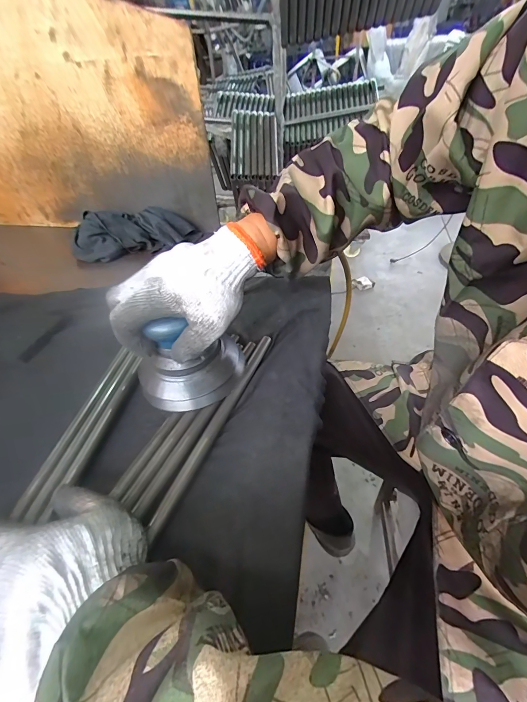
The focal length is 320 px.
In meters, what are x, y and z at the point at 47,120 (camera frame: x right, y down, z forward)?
(-0.382, -0.408, 0.571)

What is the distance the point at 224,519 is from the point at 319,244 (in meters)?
0.26

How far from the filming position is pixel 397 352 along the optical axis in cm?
135.3

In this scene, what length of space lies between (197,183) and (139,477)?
505 millimetres

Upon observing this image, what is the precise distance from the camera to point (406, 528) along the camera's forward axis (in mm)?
586

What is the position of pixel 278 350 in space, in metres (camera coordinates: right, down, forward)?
(0.019, 0.000, 0.405)

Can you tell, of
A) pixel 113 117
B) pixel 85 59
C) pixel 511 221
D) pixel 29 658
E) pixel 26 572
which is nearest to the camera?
pixel 29 658

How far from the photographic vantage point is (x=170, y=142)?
558mm

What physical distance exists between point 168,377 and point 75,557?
166mm

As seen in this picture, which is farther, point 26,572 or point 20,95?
point 20,95

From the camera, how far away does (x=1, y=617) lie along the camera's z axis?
190 mm

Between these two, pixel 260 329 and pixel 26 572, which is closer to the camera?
pixel 26 572

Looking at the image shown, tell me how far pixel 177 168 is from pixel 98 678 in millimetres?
651

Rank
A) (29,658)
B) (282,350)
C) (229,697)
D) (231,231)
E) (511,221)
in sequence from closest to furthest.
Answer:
(229,697) < (29,658) < (511,221) < (231,231) < (282,350)

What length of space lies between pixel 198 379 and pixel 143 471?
99 millimetres

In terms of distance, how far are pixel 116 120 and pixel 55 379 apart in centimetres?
45.1

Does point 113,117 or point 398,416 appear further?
point 113,117

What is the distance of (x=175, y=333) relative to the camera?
0.30 metres

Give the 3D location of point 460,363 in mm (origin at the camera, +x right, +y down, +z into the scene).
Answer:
(202, 13, 332)

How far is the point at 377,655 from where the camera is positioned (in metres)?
0.28

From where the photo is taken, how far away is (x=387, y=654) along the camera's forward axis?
0.28 m

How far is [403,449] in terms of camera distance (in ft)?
1.32

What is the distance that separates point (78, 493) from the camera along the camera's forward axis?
0.26 meters
